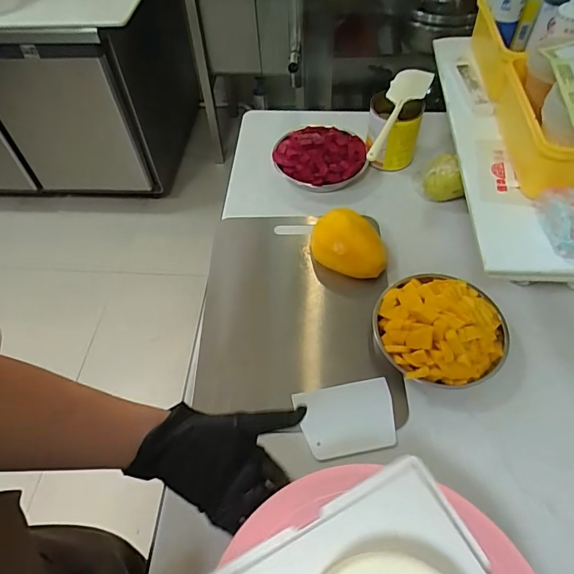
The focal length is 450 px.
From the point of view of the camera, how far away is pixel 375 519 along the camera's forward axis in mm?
389

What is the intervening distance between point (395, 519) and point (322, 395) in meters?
0.240

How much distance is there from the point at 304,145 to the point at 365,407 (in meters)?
0.508

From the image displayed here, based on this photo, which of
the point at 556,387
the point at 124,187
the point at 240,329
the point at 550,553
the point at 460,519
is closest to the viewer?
the point at 460,519

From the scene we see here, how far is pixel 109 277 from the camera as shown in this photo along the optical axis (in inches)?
74.38

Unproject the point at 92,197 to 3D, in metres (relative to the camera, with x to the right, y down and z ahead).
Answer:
(-0.959, -0.441, 2.211)

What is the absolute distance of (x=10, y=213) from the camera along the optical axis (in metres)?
2.188

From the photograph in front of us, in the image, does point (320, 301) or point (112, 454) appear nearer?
point (112, 454)

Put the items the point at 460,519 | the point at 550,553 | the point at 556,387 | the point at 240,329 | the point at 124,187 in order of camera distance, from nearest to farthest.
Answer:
the point at 460,519
the point at 550,553
the point at 556,387
the point at 240,329
the point at 124,187

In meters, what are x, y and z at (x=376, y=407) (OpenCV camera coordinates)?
(0.121, 0.162, 0.604)

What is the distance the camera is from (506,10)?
0.746m

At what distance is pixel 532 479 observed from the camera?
21.97 inches

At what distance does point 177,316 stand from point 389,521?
1.500 m

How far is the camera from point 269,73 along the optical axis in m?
2.193

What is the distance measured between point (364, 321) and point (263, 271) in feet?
0.682

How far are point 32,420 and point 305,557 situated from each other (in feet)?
0.873

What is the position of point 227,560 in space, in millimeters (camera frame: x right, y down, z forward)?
(-53, 240, 394)

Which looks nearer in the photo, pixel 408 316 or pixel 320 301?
pixel 408 316

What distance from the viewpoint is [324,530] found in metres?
0.390

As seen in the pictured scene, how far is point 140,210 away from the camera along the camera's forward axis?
7.184 ft

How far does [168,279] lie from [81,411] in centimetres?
143.6

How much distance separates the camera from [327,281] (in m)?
0.734

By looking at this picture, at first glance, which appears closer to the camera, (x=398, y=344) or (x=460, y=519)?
(x=460, y=519)
